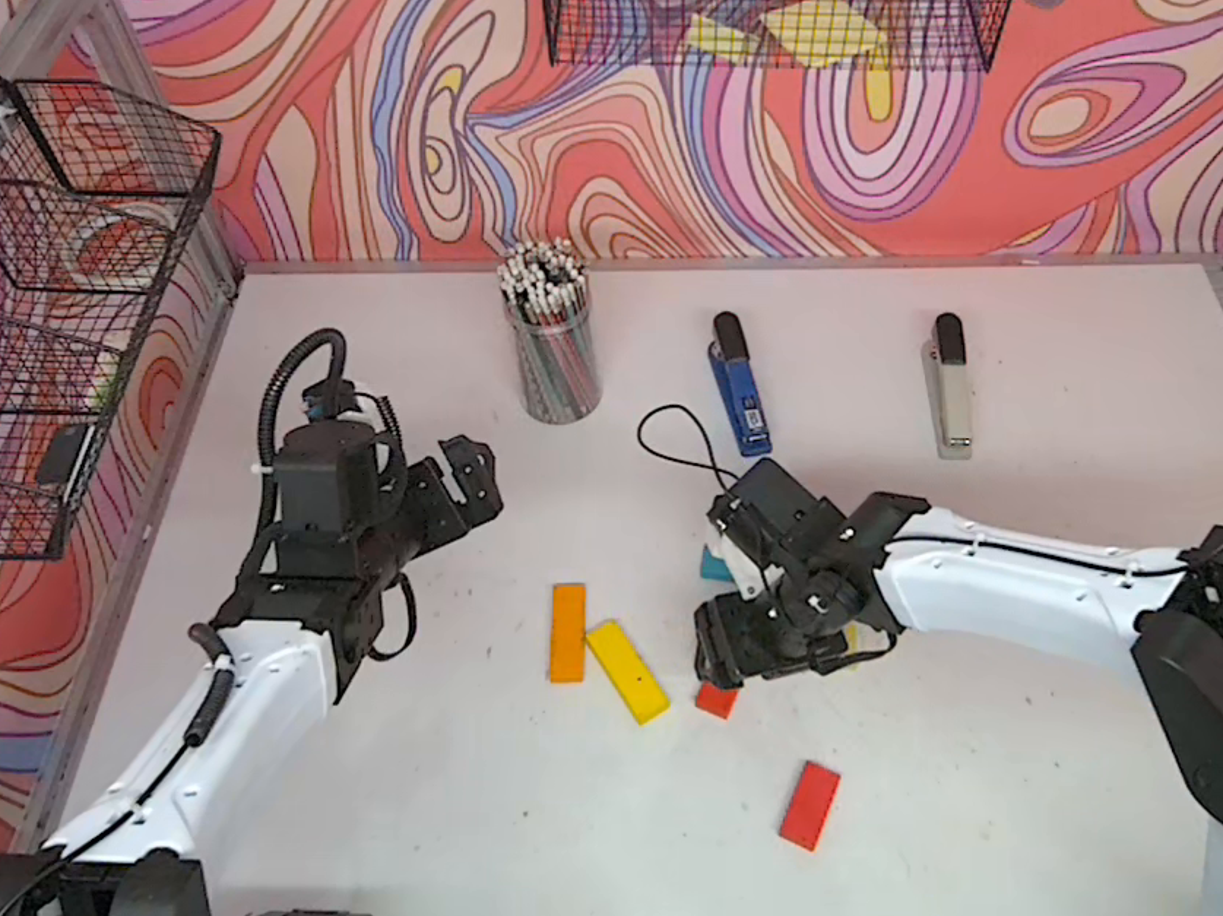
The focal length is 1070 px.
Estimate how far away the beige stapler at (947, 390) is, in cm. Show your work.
Actual span ≈ 15.0 cm
Edge pixels: (940, 318), (954, 462)
Span in the image = √((954 − 940)² + (462 − 318)²) = 145 px
Distance = focal length × actual span ÷ span in the image = 1070 × 15.0 ÷ 145 = 110.7 cm
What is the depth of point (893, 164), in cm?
117.8
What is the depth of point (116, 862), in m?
0.43
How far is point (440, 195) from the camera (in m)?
1.20
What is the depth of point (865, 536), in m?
0.68
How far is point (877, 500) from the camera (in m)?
0.71
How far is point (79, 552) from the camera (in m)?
0.99
